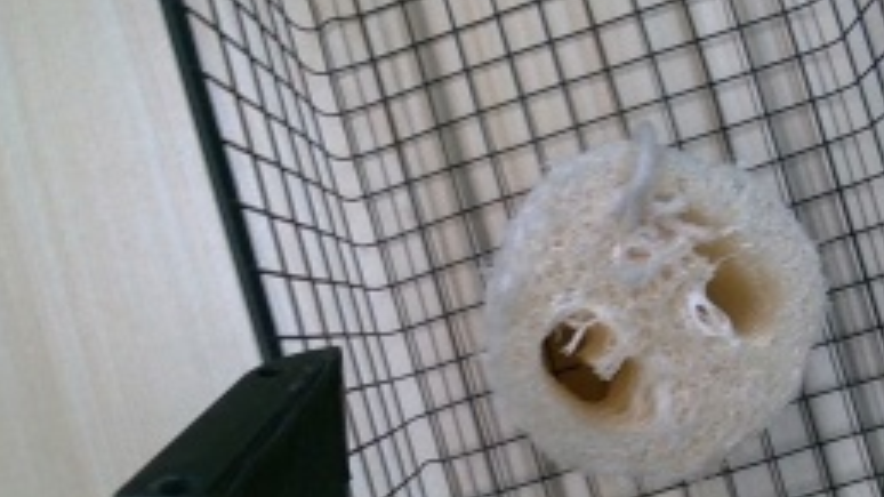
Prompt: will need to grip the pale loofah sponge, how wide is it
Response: 5.9 cm.

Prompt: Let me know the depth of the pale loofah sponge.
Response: 13.2 cm.

